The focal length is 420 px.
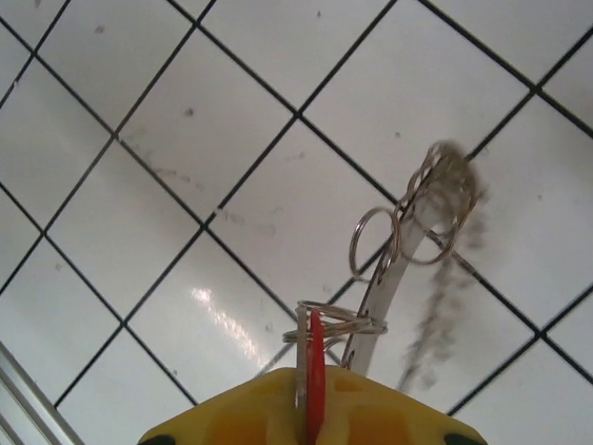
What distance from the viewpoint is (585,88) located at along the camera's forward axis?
233mm

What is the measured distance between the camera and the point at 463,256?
0.818 ft

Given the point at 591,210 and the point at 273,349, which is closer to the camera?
the point at 591,210

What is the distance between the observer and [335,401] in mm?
71

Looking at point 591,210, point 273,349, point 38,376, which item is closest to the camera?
point 591,210

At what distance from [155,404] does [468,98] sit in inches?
11.79

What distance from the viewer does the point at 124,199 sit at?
0.31 meters

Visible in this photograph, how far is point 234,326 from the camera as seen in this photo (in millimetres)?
288

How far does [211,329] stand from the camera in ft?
0.96

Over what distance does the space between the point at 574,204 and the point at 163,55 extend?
0.28m

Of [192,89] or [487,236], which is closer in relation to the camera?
[487,236]

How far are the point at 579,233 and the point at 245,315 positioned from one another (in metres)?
0.21

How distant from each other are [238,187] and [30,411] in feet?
0.85

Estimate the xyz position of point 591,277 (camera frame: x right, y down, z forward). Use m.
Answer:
(0.167, 0.031, 0.232)

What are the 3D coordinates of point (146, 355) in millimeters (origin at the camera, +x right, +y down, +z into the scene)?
(-111, 99, 306)

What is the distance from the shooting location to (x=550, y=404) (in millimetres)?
237

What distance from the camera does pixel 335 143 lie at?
269 millimetres
